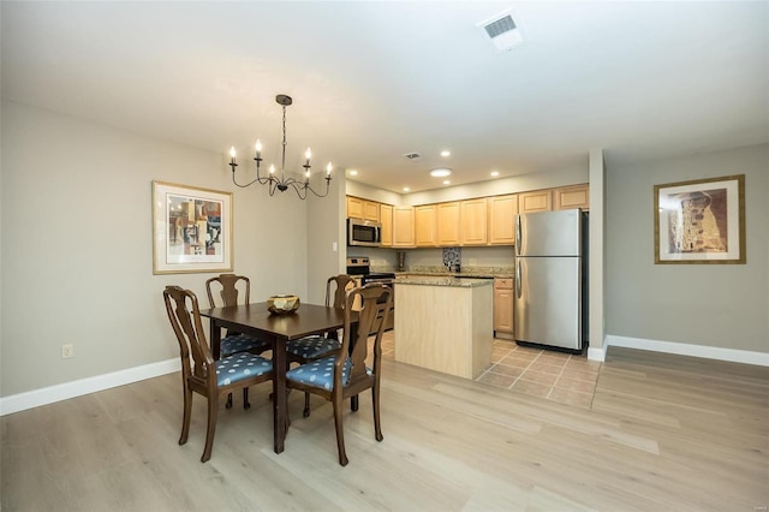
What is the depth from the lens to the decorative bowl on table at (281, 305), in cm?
256.1
